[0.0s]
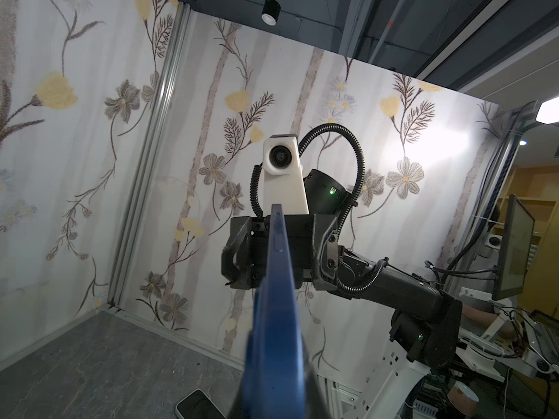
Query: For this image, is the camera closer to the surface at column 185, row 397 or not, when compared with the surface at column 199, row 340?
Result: yes
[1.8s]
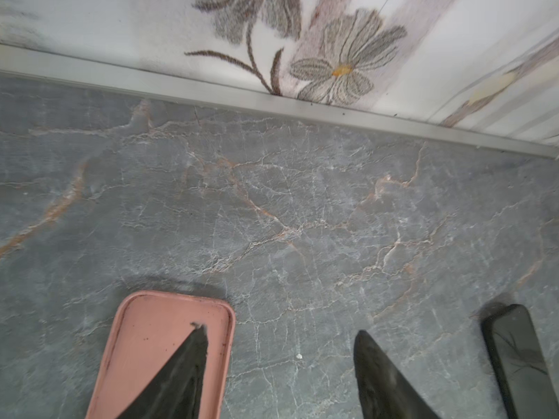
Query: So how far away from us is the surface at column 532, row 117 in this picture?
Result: approximately 0.363 m
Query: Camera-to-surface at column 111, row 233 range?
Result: approximately 0.161 m
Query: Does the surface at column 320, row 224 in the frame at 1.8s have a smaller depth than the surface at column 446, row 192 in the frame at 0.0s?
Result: yes
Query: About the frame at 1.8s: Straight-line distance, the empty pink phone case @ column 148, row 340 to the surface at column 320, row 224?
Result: approximately 0.155 m
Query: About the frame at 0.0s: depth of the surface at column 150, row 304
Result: approximately 0.840 m
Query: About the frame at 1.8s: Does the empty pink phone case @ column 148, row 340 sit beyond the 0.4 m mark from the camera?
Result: no
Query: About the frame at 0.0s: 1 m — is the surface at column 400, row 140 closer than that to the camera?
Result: yes
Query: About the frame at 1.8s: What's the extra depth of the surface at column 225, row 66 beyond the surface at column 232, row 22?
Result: approximately 0.036 m
